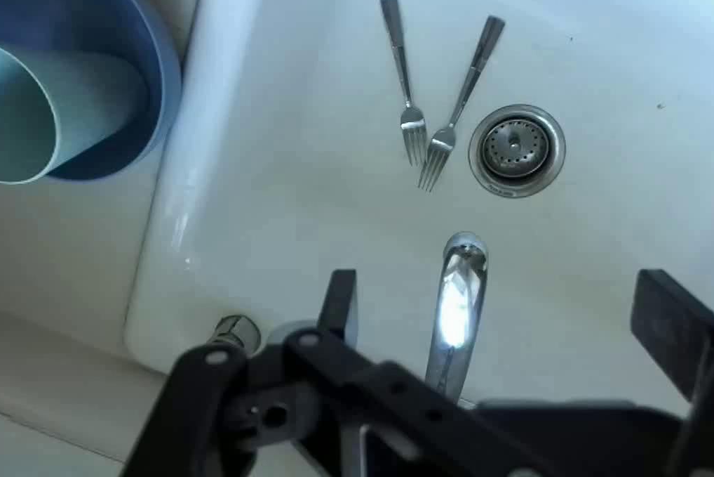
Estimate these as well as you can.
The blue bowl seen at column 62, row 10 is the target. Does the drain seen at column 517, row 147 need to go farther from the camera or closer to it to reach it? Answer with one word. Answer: closer
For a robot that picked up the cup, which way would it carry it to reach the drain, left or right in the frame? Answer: right
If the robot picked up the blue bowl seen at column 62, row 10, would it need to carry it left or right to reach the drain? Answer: right
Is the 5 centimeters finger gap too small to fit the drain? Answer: yes
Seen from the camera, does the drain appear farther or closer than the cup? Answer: farther
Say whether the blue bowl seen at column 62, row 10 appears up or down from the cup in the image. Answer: up
